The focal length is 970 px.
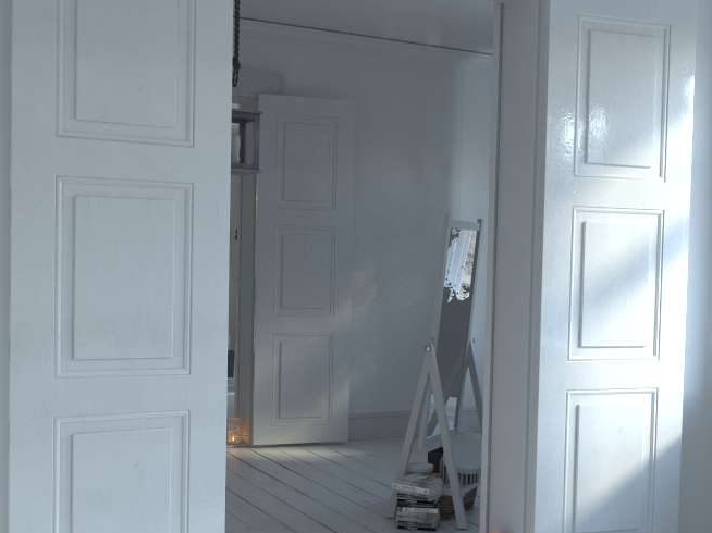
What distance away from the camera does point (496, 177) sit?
4015 millimetres

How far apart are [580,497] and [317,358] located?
300cm

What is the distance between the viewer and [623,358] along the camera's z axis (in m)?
3.83

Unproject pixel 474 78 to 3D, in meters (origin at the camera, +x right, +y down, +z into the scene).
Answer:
(0.88, -1.40, 7.24)

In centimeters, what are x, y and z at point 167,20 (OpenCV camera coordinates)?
(-58, -76, 302)

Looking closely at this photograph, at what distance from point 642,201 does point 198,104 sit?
1828mm

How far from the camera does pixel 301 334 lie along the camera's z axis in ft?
21.3

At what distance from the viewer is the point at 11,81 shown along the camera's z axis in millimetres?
2823

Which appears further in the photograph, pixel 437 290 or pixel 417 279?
pixel 417 279

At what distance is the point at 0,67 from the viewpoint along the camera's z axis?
2.87m

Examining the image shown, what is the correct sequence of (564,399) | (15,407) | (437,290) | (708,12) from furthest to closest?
1. (437,290)
2. (708,12)
3. (564,399)
4. (15,407)

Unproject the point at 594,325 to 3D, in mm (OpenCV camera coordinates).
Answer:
(940, 234, 3782)

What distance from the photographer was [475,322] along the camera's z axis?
728cm

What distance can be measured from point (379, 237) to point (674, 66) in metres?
3.26

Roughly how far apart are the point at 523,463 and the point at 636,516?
0.53m

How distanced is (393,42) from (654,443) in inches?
151

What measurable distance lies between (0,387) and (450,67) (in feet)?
16.3

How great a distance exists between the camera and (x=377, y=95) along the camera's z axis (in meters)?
6.87

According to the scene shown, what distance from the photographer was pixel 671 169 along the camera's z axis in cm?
388

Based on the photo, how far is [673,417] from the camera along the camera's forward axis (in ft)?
12.8

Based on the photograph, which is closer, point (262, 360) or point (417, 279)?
point (262, 360)

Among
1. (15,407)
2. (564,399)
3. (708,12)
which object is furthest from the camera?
(708,12)

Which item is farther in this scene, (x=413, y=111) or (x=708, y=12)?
(x=413, y=111)
